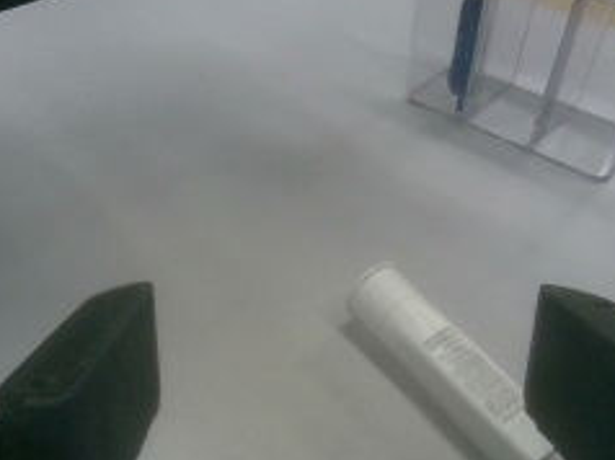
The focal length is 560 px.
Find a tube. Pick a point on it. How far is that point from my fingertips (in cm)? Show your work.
Where the fingertips would meet: at (335, 312), depth ≈ 11.2 cm
Tube: at (448, 368), depth ≈ 19.1 cm
Ahead = object depth - fingertip depth = 19.1 - 11.2 = 7.9 cm
Right of the fingertips ≈ 4.5 cm
Down from the fingertips ≈ 2.4 cm
Straight-line distance = sqrt(ahead^2 + right^2 + down^2) = sqrt(7.9^2 + 4.5^2 + 2.4^2) = 9.4 cm
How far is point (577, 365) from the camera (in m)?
0.09
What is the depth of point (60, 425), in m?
0.07
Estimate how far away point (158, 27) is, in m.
0.42
